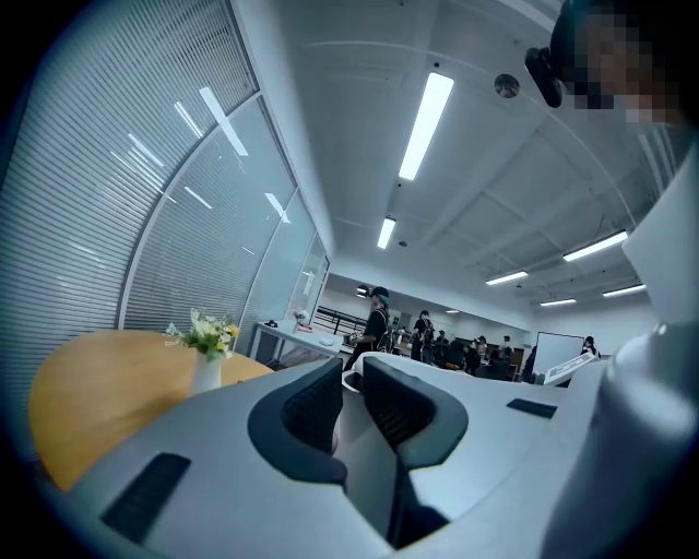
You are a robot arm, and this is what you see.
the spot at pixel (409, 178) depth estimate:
167 centimetres.
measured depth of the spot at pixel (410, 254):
472 centimetres.
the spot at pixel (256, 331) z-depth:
171 centimetres.
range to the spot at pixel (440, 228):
345 centimetres.
